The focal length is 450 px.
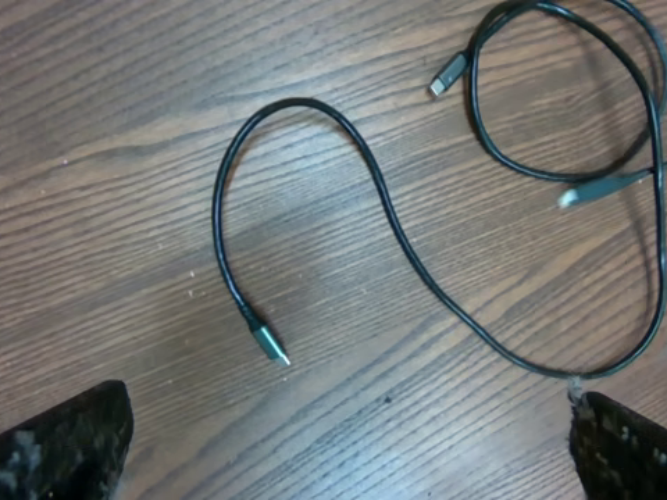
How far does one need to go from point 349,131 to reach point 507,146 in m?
0.099

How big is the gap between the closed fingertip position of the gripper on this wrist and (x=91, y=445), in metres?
0.050

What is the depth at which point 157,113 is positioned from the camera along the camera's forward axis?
0.824 ft

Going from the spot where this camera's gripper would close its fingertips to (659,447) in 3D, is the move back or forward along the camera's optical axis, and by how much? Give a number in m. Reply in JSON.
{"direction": "back", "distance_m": 0.028}

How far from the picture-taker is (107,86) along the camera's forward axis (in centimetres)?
24.8

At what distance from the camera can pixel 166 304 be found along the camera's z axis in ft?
0.844

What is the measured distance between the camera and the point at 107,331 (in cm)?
25.5

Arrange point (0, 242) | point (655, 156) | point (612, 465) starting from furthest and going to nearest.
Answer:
point (655, 156)
point (0, 242)
point (612, 465)

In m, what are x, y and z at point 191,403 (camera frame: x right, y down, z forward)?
(-0.081, 0.088, 0.262)

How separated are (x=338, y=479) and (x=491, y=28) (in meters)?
0.288

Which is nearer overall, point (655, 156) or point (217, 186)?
point (217, 186)

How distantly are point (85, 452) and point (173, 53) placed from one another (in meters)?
0.225

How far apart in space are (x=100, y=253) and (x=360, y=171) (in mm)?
151

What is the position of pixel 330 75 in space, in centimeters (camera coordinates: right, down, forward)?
(-0.2, -10.0, 25.9)

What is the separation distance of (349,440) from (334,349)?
5.8cm

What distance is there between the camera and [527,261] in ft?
0.913

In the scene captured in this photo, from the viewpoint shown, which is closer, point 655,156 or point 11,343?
point 11,343

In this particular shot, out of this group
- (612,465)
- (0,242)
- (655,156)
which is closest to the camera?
(612,465)

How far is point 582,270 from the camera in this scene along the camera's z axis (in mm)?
283

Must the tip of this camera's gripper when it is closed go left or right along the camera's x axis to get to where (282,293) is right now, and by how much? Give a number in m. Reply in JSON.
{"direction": "left", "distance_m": 0.033}

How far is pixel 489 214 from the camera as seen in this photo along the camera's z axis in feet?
0.899

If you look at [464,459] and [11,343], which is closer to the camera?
[11,343]

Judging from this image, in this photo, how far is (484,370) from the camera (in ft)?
0.916

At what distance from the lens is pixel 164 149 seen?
9.94 inches

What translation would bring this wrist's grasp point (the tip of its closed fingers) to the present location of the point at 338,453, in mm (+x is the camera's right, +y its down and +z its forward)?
(-1, 89, 177)

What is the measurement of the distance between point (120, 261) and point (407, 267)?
162 millimetres

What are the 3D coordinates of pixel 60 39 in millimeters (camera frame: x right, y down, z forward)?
(-143, -111, 244)
